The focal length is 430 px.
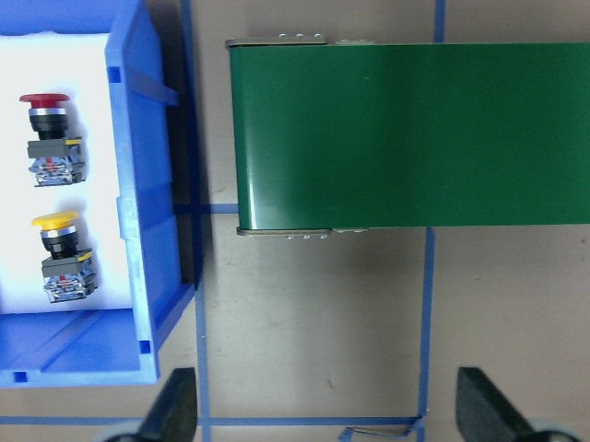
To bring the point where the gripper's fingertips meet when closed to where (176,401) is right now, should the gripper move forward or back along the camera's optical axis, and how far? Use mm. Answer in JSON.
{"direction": "back", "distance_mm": 38}

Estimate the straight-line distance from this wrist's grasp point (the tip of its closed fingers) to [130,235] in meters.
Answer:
0.194

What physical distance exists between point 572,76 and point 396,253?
0.218 m

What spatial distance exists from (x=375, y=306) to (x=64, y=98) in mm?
355

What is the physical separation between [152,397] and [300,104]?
1.156ft

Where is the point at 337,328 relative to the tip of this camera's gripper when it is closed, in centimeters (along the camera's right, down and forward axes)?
(3.1, 5.6, 29.9)

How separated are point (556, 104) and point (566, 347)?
0.272 meters

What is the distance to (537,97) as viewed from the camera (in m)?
0.354

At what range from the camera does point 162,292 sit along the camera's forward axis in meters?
0.374

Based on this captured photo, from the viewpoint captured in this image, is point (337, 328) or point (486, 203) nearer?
point (486, 203)

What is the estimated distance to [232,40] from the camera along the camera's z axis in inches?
13.41

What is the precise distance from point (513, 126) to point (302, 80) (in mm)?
180

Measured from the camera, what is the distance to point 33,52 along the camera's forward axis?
379mm

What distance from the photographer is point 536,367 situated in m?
0.469

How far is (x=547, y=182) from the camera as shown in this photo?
14.36 inches

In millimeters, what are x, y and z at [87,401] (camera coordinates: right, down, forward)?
(-232, 198, 470)

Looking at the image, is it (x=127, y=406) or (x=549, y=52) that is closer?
(x=549, y=52)

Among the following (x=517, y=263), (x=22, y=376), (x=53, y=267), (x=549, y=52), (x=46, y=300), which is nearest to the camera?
(x=22, y=376)

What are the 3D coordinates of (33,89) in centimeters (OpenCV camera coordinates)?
(-23.8, -12.0, 38.5)

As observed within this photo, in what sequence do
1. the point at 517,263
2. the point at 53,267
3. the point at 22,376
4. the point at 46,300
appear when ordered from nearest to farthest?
the point at 22,376 → the point at 53,267 → the point at 46,300 → the point at 517,263

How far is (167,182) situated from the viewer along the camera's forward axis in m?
0.407

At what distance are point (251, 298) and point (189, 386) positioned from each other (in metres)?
0.319

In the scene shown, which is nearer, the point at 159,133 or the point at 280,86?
the point at 280,86

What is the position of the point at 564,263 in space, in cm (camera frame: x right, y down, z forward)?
(28.1, 4.3, 44.9)

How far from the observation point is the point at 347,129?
14.01 inches

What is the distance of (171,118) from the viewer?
1.371 ft

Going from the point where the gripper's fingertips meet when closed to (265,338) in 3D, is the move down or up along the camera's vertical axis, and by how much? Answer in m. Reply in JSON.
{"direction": "down", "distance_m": 0.067}
